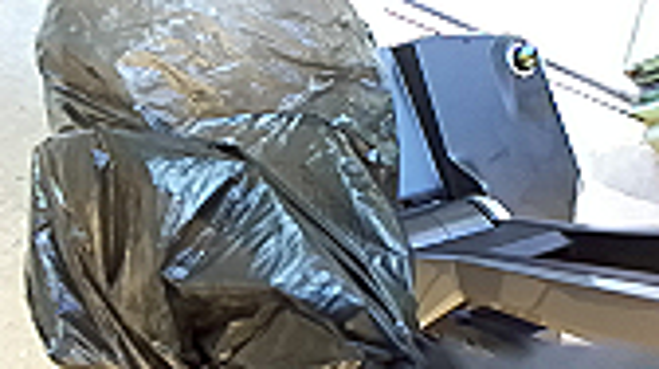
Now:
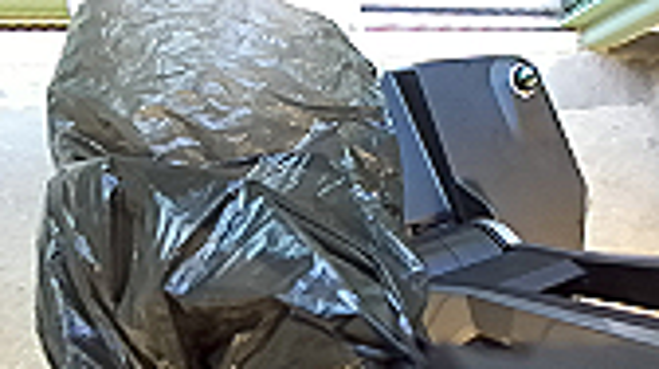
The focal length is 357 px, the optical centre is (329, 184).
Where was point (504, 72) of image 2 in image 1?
[503, 51]
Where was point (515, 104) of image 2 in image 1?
[514, 84]
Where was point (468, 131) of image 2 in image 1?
[464, 109]
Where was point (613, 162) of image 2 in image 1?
[609, 152]
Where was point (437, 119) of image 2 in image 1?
[433, 94]
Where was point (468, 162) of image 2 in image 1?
[463, 141]
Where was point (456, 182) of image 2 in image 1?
[449, 158]
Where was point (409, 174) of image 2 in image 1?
[405, 149]
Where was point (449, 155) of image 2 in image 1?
[445, 134]
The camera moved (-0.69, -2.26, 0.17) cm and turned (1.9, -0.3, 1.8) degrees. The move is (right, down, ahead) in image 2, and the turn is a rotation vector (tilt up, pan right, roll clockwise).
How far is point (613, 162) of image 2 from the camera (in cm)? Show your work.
Same point in image 1: (609, 152)
Lens distortion: small
With the camera's turn undone = (609, 152) rotated by (-1.9, 0.3, -1.8) degrees = (610, 155)
Shift in y = 155 - 162 = -7 px, too small to triangulate
Estimated depth ≈ 105.0 cm
